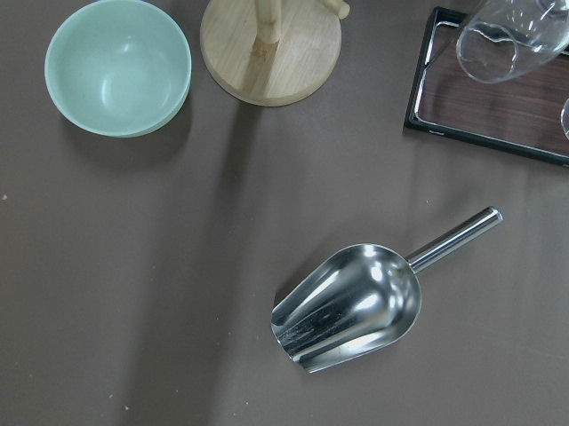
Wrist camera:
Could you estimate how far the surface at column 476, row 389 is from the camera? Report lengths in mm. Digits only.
411
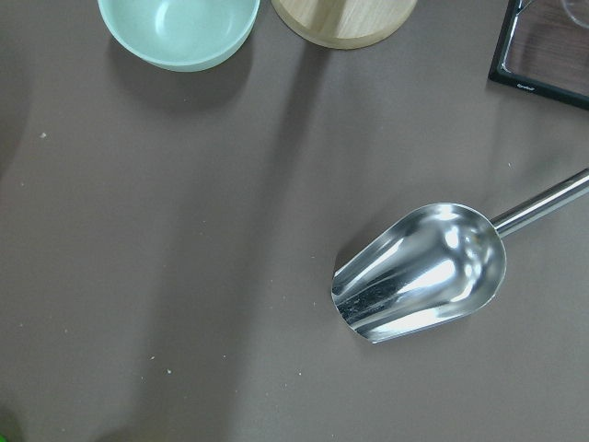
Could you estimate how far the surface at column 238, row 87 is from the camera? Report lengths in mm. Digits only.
401
